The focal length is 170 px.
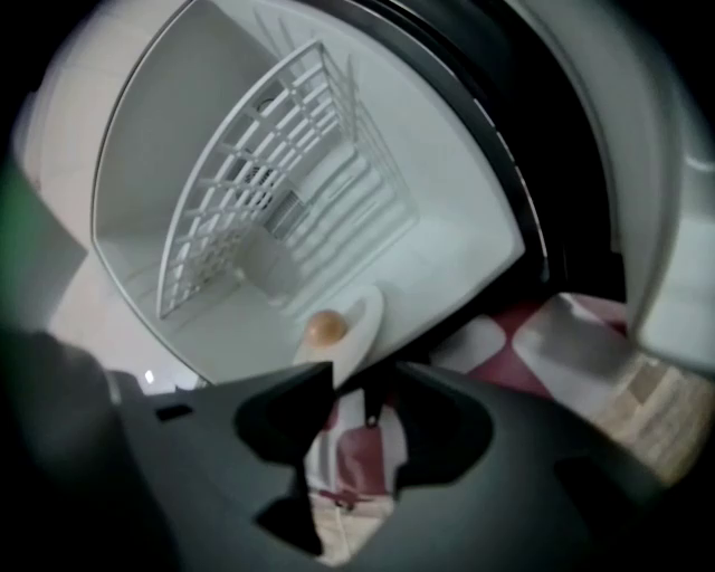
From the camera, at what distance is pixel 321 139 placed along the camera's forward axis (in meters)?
0.185

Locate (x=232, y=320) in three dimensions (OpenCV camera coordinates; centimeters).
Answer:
(-22.0, 6.5, 24.7)

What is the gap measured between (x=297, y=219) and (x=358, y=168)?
0.134 m

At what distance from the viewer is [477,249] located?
0.125 metres

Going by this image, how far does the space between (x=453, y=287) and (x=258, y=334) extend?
31.1 cm

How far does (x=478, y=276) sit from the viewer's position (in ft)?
0.374

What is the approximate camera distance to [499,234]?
0.336ft

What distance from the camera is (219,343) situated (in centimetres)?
20.4

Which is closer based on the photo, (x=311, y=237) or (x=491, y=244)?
(x=491, y=244)

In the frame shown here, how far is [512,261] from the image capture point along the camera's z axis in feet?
0.331

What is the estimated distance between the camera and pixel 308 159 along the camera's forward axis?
23.2cm

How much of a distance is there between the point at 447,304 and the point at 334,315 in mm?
98

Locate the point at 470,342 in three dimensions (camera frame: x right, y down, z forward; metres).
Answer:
(0.100, 0.054, 0.132)

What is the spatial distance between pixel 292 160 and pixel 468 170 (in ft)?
0.679

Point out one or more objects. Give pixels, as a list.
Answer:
- plate (359, 321)

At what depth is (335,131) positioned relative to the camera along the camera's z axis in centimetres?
20.9

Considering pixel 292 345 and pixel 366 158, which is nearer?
pixel 366 158

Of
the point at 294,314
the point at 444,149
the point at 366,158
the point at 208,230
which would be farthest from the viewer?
the point at 294,314
